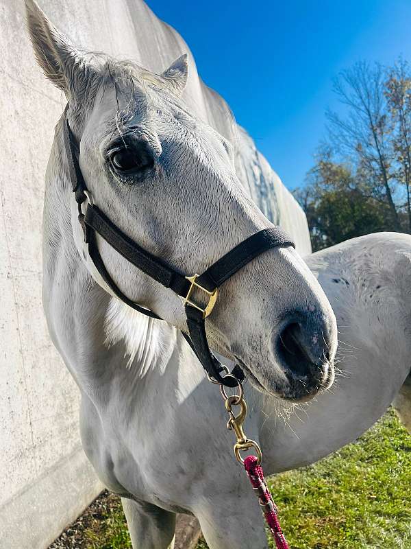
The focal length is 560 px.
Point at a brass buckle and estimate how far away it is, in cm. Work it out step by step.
Location: (208, 293)
Opposite edges: (185, 276), (211, 311)
Size in the image = sqrt((211 - 185)^2 + (311 - 276)^2) = 44 px
Actual size: about 6.0 cm
Depth = focal length * actual size / size in the image = 560 * 6.0 / 44 = 76.4 cm
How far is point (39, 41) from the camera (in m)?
0.92
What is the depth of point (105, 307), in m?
1.05
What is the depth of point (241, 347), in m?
0.78
